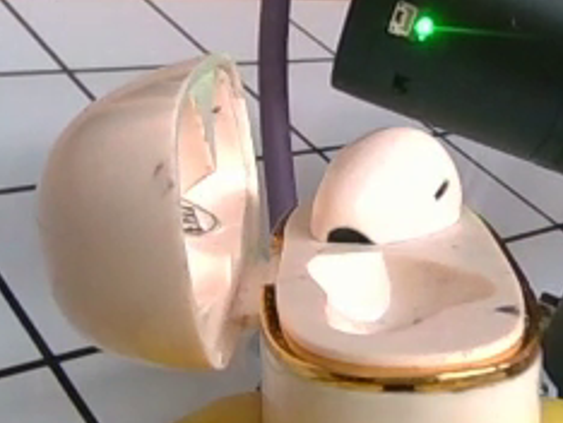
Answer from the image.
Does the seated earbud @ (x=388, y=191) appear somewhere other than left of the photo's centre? yes
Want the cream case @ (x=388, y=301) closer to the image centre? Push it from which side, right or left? right
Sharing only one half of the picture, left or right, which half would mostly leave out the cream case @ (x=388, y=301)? left
